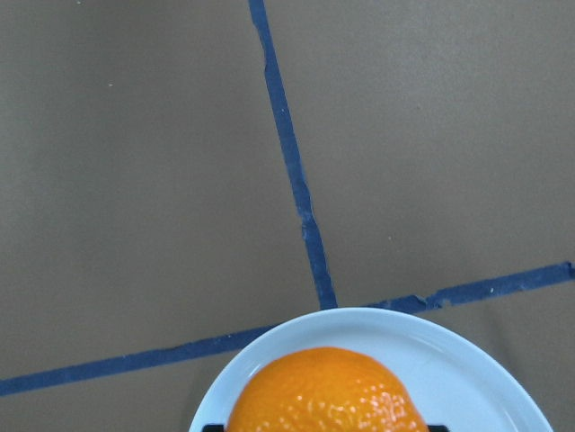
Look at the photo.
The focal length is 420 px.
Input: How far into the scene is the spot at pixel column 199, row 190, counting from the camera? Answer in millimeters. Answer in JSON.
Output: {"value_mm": 262}
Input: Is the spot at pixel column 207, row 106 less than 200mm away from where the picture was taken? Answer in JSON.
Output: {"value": false}
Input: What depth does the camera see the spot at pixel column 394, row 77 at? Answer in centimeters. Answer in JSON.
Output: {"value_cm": 25.0}
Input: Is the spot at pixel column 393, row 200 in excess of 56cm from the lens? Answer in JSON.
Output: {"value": false}
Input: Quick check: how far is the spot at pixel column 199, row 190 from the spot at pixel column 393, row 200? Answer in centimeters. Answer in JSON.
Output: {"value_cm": 11.8}
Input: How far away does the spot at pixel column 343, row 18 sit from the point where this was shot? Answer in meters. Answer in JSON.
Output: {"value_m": 0.263}
